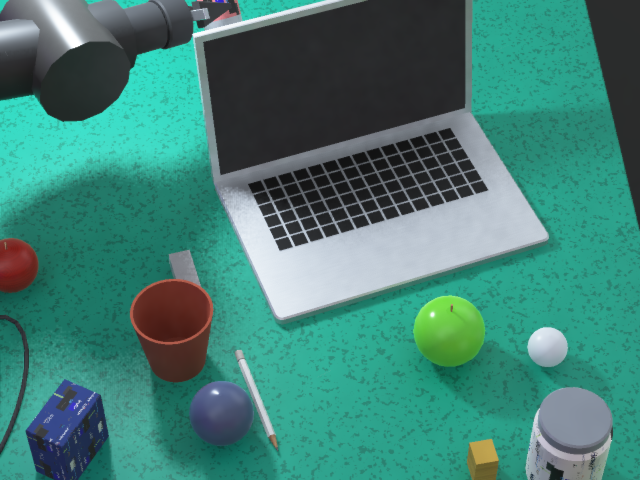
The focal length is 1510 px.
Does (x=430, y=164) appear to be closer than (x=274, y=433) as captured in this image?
No

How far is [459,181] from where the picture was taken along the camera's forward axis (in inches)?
71.00

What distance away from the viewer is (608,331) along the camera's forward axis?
5.489 feet

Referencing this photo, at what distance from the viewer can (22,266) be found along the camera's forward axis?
1675mm

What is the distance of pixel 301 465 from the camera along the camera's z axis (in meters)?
1.561

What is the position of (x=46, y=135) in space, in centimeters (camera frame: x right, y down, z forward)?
(-33.9, -12.9, 187.4)

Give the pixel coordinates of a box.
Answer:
[67, 432]

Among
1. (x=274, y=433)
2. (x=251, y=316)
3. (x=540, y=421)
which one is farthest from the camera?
(x=251, y=316)

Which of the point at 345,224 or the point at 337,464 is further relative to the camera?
the point at 345,224

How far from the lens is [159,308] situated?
1.630 metres

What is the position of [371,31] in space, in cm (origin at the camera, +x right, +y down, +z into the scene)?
(6.0, -24.1, 175.2)

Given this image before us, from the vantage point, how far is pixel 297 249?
1736mm

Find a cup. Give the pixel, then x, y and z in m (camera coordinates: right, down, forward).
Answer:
[173,322], at (-0.160, 0.090, 1.650)

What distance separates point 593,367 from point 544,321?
7.9 cm

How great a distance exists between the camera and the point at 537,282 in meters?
1.719

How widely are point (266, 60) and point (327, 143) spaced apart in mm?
154

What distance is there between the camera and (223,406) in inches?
60.31

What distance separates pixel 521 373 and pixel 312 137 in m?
0.394

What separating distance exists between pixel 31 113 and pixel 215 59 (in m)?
0.319
